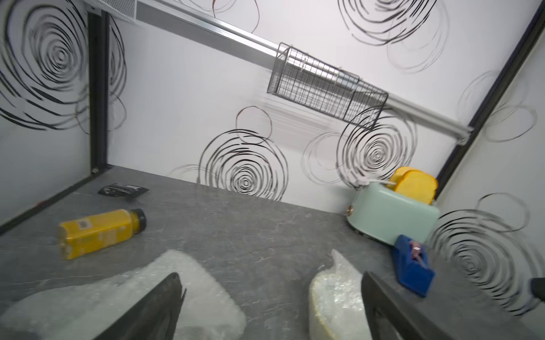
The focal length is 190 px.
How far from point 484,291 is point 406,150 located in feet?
1.450

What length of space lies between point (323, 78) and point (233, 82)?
25.6 cm

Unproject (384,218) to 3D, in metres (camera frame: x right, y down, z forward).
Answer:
(0.339, 0.132, 0.568)

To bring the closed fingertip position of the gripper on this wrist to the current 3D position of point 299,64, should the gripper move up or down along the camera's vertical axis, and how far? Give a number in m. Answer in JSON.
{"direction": "up", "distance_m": 0.320}

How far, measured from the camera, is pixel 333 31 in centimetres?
53.7

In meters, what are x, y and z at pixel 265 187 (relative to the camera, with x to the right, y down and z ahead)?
(-0.019, 0.053, 0.666)

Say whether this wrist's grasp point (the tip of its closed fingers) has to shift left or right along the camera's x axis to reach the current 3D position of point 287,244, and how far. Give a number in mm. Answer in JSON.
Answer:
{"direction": "right", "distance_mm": 41}

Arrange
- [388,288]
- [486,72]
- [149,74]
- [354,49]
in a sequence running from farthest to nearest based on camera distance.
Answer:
[486,72]
[354,49]
[149,74]
[388,288]

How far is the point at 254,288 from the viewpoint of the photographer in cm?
32.7

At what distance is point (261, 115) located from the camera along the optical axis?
0.590 meters

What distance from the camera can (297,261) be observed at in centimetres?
42.0

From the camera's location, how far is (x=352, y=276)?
332mm

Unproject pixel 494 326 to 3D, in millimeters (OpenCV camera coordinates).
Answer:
(509, 329, 430)

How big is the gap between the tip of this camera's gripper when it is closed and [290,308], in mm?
277

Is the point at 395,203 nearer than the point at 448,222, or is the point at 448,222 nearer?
the point at 395,203

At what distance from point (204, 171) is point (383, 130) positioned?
621mm

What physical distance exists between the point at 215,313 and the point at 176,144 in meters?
0.487

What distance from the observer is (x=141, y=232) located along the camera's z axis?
35.8 centimetres

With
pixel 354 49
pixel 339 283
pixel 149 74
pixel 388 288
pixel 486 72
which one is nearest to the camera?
pixel 388 288

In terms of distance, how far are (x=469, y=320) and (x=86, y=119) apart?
101.3cm

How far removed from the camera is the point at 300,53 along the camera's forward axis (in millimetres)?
493

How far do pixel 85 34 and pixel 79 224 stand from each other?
1.373 ft

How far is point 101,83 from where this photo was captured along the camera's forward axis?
477 millimetres

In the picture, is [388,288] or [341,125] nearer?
[388,288]

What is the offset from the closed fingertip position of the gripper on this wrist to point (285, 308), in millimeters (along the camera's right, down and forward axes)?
(25, 161, 219)

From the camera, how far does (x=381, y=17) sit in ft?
1.770

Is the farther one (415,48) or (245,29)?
(415,48)
